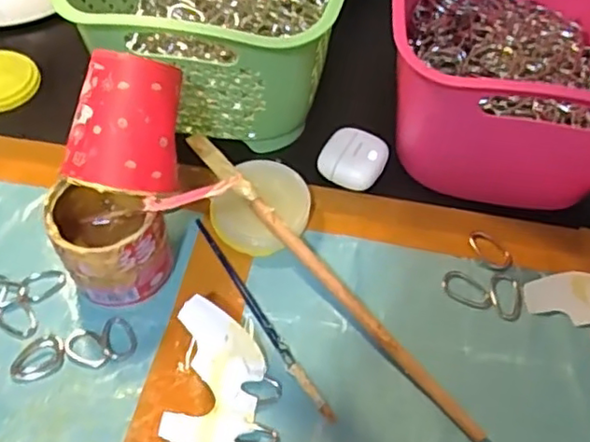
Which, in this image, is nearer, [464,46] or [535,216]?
[535,216]

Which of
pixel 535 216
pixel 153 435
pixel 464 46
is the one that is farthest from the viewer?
pixel 464 46

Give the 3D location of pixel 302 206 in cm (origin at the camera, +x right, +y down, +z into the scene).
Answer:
(0.5, -1.0, 43.8)

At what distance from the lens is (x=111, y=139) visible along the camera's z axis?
355mm

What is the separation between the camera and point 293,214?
0.433 metres

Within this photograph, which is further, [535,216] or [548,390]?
[535,216]

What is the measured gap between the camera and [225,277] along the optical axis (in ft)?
1.404

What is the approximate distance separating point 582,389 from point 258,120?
0.284 m

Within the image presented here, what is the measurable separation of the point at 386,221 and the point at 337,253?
0.047 meters

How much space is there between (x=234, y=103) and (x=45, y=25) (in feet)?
0.787

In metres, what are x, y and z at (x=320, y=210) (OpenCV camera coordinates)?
(0.019, -0.008, 0.464)

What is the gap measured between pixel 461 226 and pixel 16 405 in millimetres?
313

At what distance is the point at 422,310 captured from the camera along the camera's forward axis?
42.1 cm

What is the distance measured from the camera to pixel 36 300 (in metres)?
0.422

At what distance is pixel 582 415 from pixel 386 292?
0.470 ft

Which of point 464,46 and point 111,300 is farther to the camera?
point 464,46

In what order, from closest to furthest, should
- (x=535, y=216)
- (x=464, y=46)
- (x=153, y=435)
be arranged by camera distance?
(x=153, y=435)
(x=535, y=216)
(x=464, y=46)

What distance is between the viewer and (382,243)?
450 mm

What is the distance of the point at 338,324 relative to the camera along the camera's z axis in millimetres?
406

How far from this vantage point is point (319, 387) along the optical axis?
1.276ft

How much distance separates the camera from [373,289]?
16.80 inches

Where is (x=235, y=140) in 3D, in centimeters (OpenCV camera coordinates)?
(-4.4, -6.1, 47.9)
